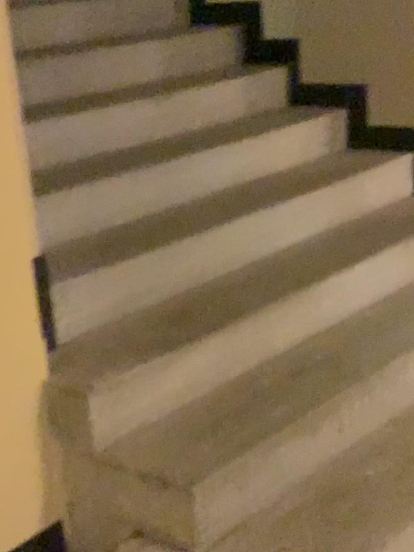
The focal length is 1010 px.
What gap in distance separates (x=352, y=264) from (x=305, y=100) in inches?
39.4

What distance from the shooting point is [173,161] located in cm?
352

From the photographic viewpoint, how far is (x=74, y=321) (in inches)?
104

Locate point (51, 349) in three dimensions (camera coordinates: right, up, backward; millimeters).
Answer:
(-385, -182, -2500)

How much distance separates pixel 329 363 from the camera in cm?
280

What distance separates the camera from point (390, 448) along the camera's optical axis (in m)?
2.63

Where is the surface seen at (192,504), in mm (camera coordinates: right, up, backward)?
(-32, -504, -2215)

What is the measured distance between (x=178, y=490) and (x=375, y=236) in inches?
62.8

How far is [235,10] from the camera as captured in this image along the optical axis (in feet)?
14.2

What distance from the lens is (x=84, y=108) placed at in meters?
3.69

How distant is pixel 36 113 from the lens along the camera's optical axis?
365cm

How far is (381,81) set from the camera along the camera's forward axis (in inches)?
154

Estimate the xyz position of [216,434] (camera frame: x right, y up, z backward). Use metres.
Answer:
(0.02, -0.38, -2.44)

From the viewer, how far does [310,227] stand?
339 centimetres
